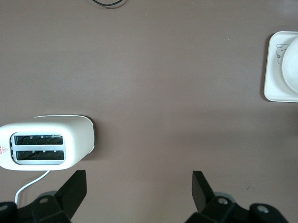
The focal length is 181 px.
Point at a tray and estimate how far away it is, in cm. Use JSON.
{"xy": [275, 69], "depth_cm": 58.3}
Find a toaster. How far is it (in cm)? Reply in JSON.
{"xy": [44, 146], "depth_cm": 48.6}
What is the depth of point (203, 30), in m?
0.579
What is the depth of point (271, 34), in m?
0.576
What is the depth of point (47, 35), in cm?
59.1
